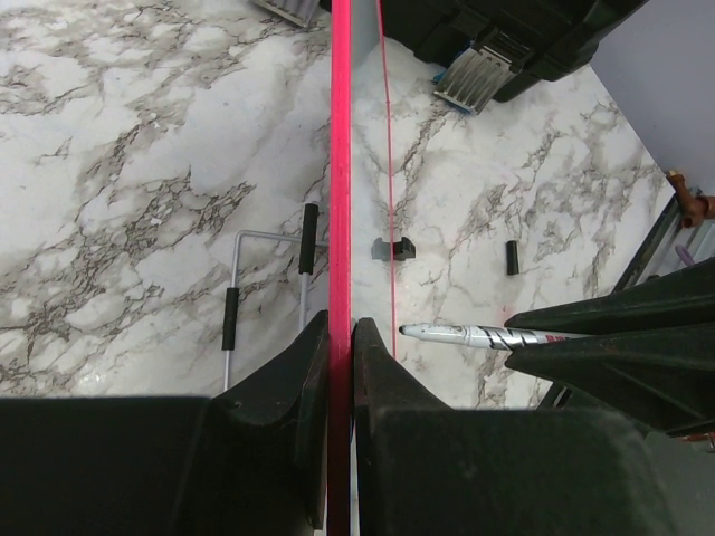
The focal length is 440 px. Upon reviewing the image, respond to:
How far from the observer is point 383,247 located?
445 millimetres

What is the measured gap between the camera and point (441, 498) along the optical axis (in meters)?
0.03

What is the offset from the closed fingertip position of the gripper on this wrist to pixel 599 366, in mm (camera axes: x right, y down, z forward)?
(103, 19, 27)

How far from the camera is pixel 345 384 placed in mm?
113

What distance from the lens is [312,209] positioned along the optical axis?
40.5 centimetres

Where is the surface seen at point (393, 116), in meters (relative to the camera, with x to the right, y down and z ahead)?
(0.037, -0.174, 0.484)

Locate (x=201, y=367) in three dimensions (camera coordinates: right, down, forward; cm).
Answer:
(-12.9, 7.7, 35.3)

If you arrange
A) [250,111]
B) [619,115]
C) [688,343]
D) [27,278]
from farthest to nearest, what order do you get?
[619,115] > [250,111] > [27,278] > [688,343]

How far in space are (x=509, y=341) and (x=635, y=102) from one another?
2.240 feet

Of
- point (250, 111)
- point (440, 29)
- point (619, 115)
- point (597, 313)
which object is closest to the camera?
point (597, 313)

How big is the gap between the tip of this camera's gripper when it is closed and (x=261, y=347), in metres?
0.24

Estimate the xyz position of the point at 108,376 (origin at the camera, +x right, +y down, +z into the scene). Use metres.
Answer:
(-0.188, 0.078, 0.325)

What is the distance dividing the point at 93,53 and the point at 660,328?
0.44 metres

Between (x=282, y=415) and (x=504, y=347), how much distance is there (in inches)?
5.74

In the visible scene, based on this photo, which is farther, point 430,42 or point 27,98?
point 430,42

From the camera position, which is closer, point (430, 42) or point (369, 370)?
point (369, 370)

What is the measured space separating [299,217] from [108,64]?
20.5cm

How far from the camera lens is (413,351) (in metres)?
0.44

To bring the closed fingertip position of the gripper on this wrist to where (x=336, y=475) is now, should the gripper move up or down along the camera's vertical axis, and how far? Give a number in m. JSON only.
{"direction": "down", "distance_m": 0.029}

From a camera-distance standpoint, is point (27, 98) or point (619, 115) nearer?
point (27, 98)

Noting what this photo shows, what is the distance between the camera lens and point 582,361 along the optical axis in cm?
17.6

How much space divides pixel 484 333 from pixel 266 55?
0.37 metres

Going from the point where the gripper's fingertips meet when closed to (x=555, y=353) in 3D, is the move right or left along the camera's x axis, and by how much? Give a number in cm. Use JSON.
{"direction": "right", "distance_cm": 8.7}

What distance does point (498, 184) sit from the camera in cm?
53.1

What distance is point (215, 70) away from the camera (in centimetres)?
40.6

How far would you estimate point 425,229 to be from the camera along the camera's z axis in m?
0.47

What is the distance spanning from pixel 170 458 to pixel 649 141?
85.8cm
